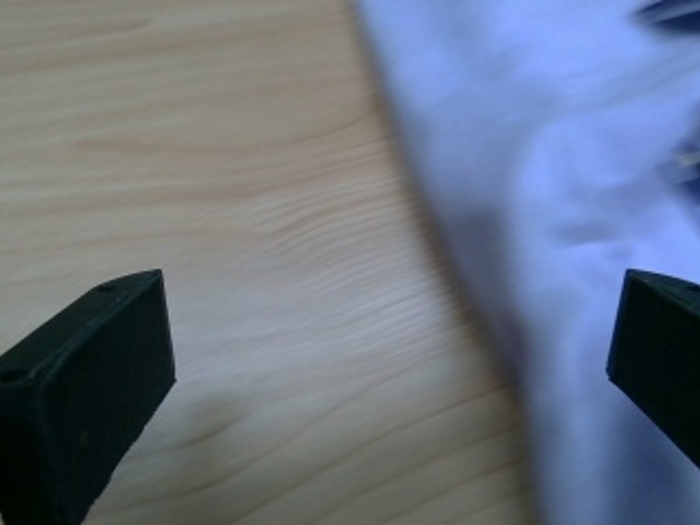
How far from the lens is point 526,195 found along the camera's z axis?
0.117 m

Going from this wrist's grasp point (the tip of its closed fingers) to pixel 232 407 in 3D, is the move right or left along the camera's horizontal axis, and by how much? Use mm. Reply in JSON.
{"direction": "left", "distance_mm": 36}

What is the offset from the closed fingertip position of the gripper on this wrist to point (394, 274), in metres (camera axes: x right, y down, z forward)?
(0.005, -0.004, 0.021)

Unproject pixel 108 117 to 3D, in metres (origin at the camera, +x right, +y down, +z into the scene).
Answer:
(-0.079, -0.048, 0.153)

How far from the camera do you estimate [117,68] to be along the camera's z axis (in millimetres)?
165

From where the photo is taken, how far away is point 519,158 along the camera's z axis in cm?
12.0

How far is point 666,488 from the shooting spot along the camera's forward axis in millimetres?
95

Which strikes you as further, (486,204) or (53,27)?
(53,27)

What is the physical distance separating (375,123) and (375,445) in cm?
10.4

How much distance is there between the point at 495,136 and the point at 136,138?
0.359 feet

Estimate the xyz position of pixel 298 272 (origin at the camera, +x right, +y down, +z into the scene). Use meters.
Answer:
(-0.014, 0.003, 0.132)

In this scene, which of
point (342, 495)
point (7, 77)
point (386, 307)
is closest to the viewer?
point (342, 495)

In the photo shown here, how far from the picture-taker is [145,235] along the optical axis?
13.3cm

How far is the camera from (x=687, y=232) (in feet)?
0.487

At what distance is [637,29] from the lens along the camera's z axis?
0.556ft

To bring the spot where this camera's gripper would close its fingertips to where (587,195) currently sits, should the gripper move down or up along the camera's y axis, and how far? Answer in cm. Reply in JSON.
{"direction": "up", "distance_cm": 2.4}

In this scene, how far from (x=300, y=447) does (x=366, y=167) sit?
0.087m

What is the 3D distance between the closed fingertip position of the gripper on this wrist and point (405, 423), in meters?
0.032

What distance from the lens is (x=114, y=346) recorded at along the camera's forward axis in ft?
0.234

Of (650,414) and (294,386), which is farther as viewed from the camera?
(294,386)

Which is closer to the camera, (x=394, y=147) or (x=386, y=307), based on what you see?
(x=386, y=307)

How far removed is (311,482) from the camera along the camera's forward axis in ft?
0.349

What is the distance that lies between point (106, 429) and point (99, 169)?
3.92 inches

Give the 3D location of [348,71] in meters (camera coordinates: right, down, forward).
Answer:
(0.000, -0.071, 0.175)

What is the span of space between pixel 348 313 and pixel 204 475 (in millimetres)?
52

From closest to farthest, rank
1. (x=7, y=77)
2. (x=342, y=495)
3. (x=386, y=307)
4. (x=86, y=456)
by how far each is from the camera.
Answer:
(x=86, y=456) < (x=342, y=495) < (x=386, y=307) < (x=7, y=77)

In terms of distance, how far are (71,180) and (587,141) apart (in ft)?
0.475
